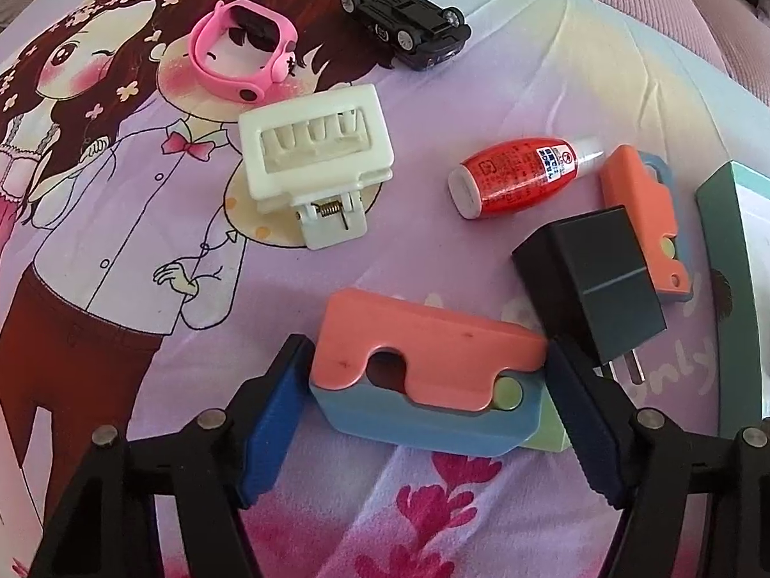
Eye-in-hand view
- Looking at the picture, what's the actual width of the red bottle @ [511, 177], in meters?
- 0.026 meters
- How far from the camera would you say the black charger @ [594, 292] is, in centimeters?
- 11.8 centimeters
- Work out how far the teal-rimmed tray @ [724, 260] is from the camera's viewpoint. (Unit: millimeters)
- 148 millimeters
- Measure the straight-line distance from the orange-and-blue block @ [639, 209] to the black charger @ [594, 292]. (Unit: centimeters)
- 5.2 centimeters
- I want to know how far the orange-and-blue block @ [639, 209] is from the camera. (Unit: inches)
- 5.7 inches
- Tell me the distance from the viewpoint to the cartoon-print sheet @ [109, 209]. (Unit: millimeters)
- 121 millimeters
